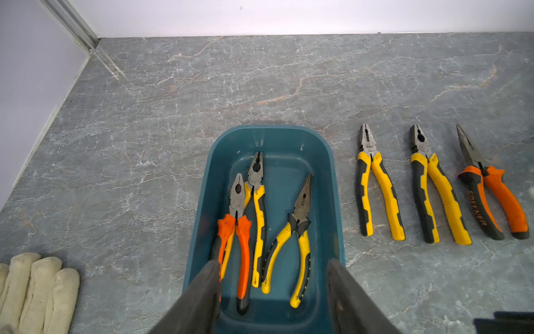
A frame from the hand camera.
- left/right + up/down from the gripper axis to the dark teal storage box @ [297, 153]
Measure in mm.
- right 46 mm and down 35 mm
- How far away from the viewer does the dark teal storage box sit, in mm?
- 304 mm
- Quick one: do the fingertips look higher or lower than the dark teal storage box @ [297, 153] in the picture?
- lower
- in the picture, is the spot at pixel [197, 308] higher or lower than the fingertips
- lower
